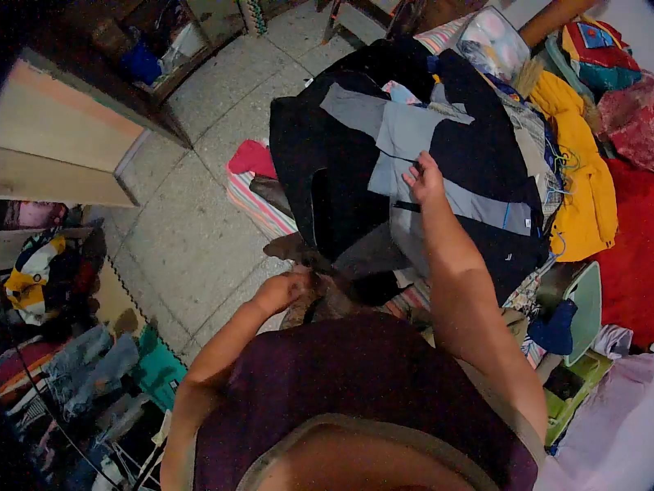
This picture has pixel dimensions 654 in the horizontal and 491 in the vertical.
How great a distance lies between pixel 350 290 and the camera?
2.638 ft

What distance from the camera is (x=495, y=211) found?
1.765 feet

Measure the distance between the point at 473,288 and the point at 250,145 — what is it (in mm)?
703

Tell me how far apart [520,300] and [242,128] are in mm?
1594

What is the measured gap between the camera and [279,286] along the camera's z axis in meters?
0.495

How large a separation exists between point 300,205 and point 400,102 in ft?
1.367

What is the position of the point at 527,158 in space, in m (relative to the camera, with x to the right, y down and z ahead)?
(0.513, -0.231, 0.469)

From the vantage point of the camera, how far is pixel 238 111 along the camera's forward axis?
1.270 metres

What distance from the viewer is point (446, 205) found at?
0.459 meters

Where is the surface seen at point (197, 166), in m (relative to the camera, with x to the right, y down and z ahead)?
(-0.776, -0.461, 1.304)

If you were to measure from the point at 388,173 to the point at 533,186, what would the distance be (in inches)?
15.96

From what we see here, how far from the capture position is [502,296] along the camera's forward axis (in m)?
0.575

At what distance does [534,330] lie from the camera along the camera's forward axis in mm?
745

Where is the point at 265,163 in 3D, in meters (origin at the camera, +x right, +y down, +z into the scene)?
(-0.182, -0.235, 0.689)

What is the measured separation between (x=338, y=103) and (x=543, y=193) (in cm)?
61.8

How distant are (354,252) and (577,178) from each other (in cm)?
79.3

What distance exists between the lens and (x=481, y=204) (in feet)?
1.824

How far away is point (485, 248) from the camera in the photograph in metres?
0.571
